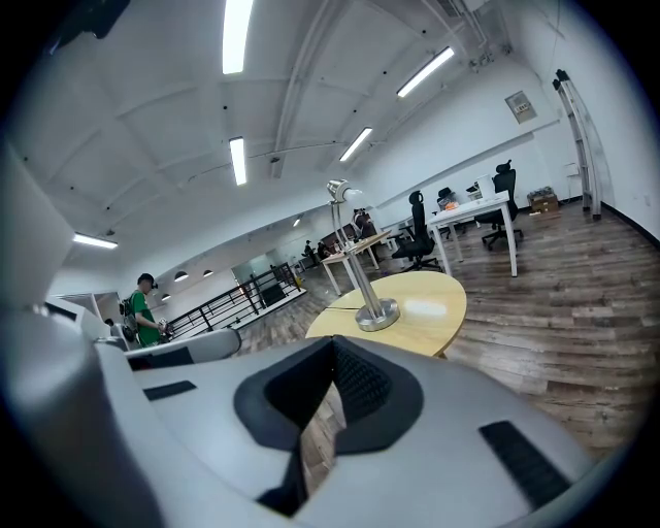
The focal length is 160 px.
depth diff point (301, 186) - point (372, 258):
1.24 m
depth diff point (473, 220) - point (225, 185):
-0.58 m
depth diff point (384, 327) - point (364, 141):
-3.51 m
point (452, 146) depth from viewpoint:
2.64 m
